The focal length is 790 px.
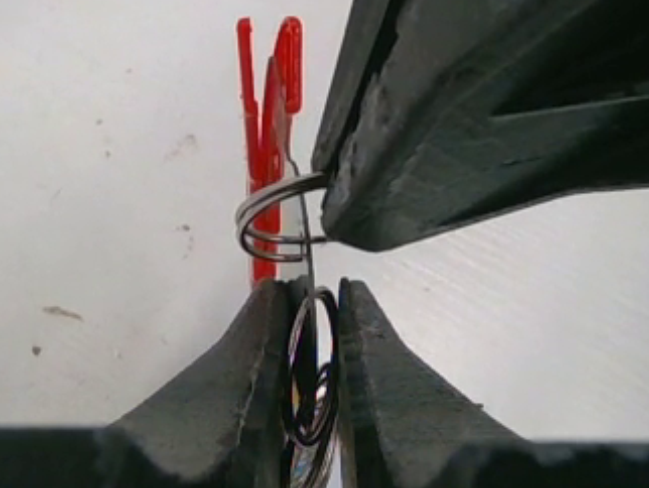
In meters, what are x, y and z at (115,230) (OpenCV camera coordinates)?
(-0.083, -0.005, 0.313)

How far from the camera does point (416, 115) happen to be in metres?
0.069

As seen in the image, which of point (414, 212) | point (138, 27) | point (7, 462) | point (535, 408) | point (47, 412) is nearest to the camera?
point (7, 462)

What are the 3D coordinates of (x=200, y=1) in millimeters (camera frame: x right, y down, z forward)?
(-59, -115, 368)

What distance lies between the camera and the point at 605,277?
328 mm

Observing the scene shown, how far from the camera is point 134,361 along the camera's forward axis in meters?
0.292

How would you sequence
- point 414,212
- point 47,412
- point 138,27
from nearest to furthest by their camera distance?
point 414,212, point 47,412, point 138,27

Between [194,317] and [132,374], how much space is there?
31 mm

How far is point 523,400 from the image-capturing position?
302 millimetres

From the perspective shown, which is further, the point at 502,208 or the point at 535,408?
the point at 535,408

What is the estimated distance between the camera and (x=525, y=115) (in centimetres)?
7.2

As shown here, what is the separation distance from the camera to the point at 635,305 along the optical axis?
325 mm

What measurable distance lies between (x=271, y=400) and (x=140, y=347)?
208mm

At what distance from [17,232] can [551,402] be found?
0.216m

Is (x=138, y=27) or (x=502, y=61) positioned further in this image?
(x=138, y=27)

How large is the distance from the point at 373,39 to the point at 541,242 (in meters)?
0.273

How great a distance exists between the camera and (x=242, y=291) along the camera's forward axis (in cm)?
30.8

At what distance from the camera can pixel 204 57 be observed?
35.4 centimetres

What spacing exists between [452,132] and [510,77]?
0.010m

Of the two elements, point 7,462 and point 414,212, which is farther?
point 414,212

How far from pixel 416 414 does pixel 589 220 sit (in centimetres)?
27.5

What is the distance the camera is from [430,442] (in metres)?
0.077

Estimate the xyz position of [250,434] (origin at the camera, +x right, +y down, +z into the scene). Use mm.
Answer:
(-7, 19, 81)
